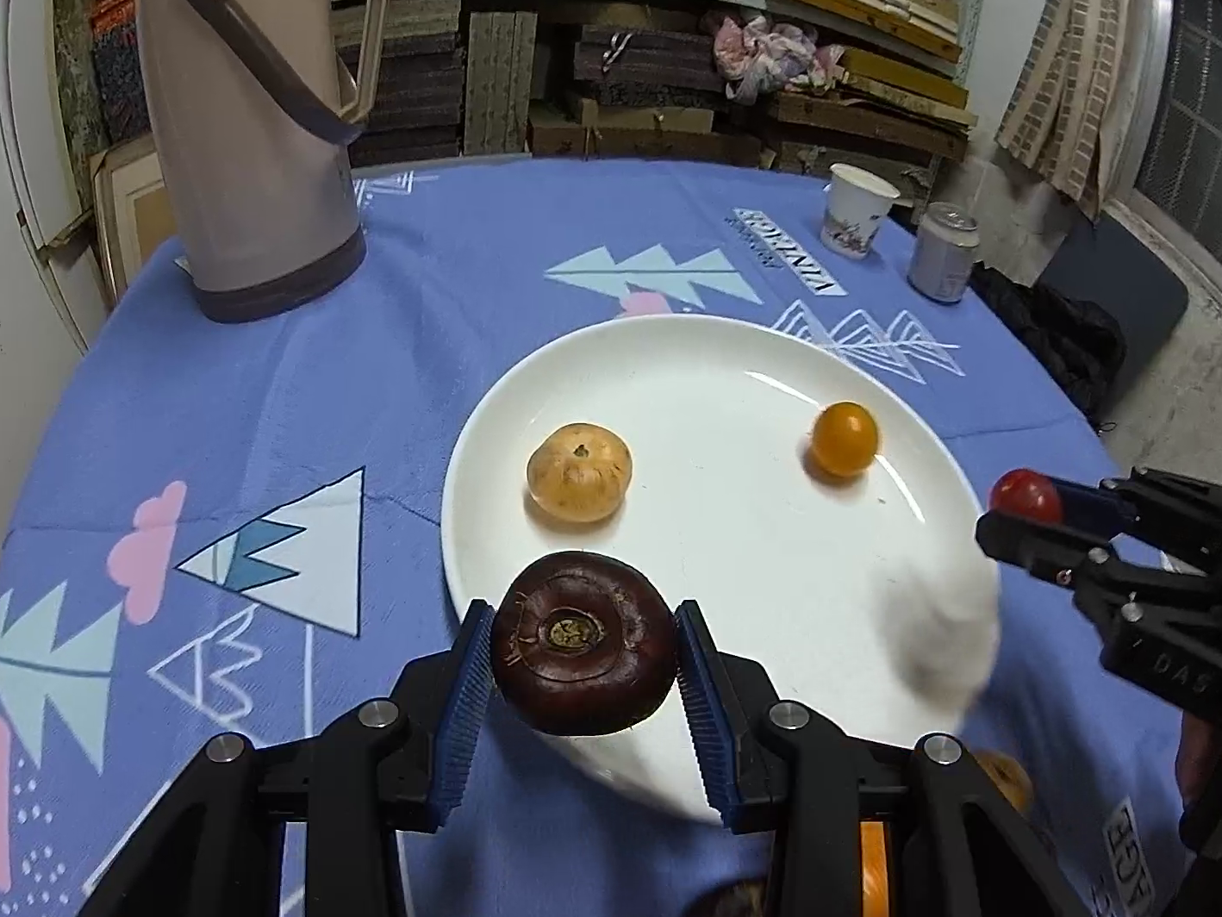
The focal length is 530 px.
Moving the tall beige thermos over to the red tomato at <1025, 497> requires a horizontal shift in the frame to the right.
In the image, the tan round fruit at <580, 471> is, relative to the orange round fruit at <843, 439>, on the left.
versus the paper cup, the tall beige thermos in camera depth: closer
